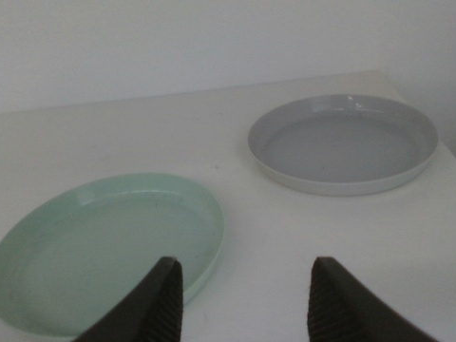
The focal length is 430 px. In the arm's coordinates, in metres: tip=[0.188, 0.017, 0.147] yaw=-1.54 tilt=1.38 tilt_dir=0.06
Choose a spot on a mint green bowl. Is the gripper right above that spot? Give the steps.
Mint green bowl: pixel (105, 248)
Going straight down, the gripper lands: below the picture
Offset right in the picture ≈ -0.124 m
Offset up in the picture ≈ 0.187 m
Picture right, in the arm's axes = (cos(yaw), sin(yaw)) = (cos(-1.54), sin(-1.54)) = (0.031, -1.000)
Picture up, in the arm's axes = (-sin(yaw), cos(yaw)) = (1.000, 0.031)
Move = offset right × picture right + offset up × picture up = -0.124 × (0.031, -1.000) + 0.187 × (1.000, 0.031) = (0.183, 0.130) m
Goal = tip + move = (0.188, 0.017) + (0.183, 0.130) = (0.371, 0.147) m
Distance to move = √(0.183² + 0.130²) = 0.224 m
Lined up (within 0.02 m)? 0.224 ≥ 0.02, so no
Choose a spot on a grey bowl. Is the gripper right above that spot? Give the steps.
Grey bowl: pixel (343, 142)
Going straight down, the gripper lands: below the picture
Offset right in the picture ≈ 0.102 m
Offset up in the picture ≈ 0.324 m
Picture right, in the arm's axes = (cos(yaw), sin(yaw)) = (cos(-1.54), sin(-1.54)) = (0.031, -1.000)
Picture up, in the arm's axes = (-sin(yaw), cos(yaw)) = (1.000, 0.031)
Move = offset right × picture right + offset up × picture up = 0.102 × (0.031, -1.000) + 0.324 × (1.000, 0.031) = (0.327, -0.092) m
Goal = tip + move = (0.188, 0.017) + (0.327, -0.092) = (0.515, -0.075) m
Distance to move = √(0.327² + (-0.092)²) = 0.340 m
Lined up (within 0.02 m)? 0.340 ≥ 0.02, so no
